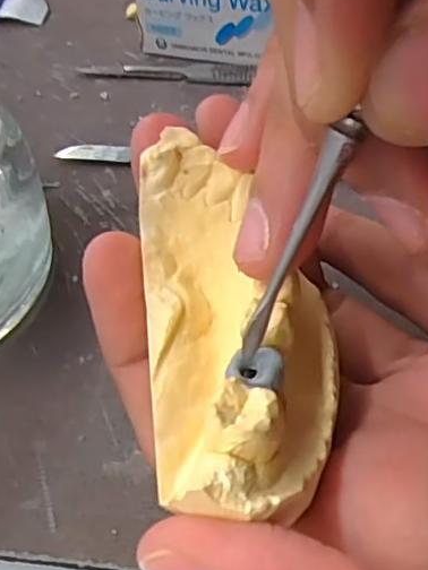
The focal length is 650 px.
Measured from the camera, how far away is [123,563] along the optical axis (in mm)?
110

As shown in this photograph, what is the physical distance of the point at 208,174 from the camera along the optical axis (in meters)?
0.110

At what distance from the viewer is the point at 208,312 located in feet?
0.361

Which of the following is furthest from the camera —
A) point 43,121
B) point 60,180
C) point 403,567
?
point 43,121

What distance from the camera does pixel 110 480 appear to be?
0.410 feet

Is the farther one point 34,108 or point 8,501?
point 34,108

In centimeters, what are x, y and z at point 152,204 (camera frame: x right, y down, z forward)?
(-1.1, -1.4, 11.2)

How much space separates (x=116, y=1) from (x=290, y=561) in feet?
0.849

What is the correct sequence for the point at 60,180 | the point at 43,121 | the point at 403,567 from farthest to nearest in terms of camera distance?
the point at 43,121 > the point at 60,180 > the point at 403,567

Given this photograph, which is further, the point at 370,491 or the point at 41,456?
the point at 41,456

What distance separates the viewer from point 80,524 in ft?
0.383

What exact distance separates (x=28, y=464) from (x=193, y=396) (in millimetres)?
49

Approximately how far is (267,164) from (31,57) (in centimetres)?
18.3

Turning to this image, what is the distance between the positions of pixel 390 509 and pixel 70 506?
61 mm

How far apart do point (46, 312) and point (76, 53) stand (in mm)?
130

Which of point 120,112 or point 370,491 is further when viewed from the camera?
point 120,112

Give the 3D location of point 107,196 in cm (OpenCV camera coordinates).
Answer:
(-3.1, -2.5, 18.6)

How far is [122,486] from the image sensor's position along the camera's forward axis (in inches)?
4.87

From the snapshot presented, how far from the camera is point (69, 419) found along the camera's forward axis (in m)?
0.136

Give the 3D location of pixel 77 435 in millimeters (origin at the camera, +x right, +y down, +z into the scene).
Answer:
(-28, 31, 133)

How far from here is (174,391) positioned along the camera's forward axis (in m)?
0.098

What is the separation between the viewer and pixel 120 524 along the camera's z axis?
11.7 centimetres

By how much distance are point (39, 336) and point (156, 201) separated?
2.25 inches
